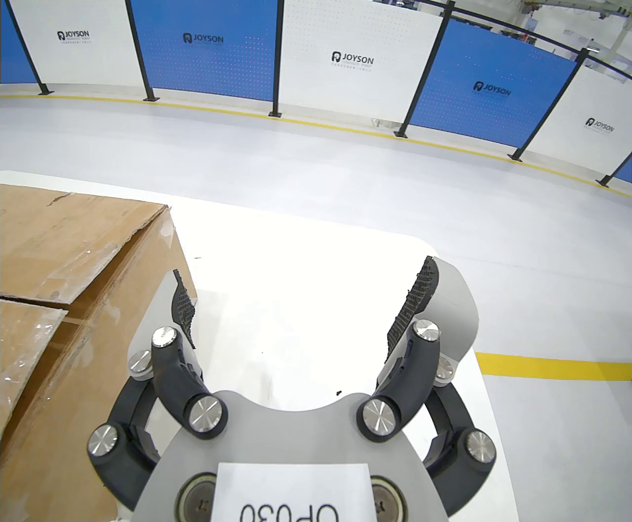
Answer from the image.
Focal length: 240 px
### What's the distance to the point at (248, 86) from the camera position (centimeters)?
245.4 centimeters from the camera.

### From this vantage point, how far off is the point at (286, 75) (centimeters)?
It's roughly 235.5 centimeters from the lens.

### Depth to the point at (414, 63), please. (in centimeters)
About 216.8 centimeters.

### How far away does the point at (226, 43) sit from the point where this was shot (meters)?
Around 2.195 meters.

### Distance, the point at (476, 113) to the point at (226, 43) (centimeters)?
That's roughly 271.6 centimeters.

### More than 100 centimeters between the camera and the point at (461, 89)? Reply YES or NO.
YES.

